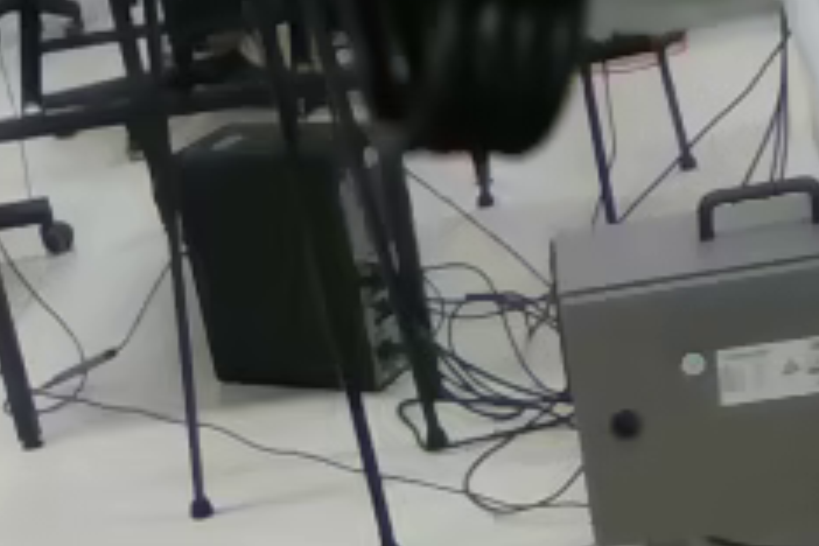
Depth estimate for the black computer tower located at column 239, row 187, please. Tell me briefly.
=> 304.6 cm, roughly.
